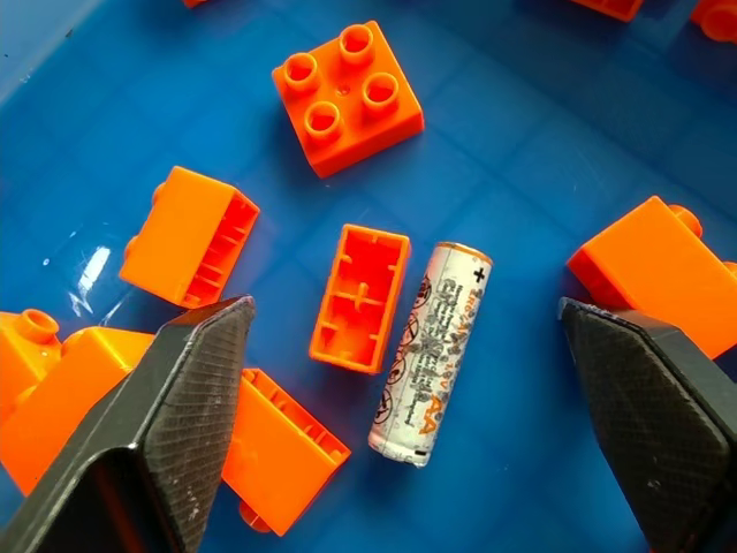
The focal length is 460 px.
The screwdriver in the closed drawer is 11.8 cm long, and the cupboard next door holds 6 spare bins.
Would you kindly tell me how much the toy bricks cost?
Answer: I'm sorry, but I can't tell the price of the bricks from a photo.
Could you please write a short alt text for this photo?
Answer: Orange toy bricks and an AA battery lie on a blue surface between two dark gripper fingers.
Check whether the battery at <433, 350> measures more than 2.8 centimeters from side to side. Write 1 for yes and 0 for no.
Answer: 0
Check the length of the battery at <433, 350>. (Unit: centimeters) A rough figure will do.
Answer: 5
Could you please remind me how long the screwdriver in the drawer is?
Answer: It is 11.8 cm long.
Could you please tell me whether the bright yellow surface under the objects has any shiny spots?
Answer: The surface is actually blue rather than yellow, and it does have a shiny reflection on the left.
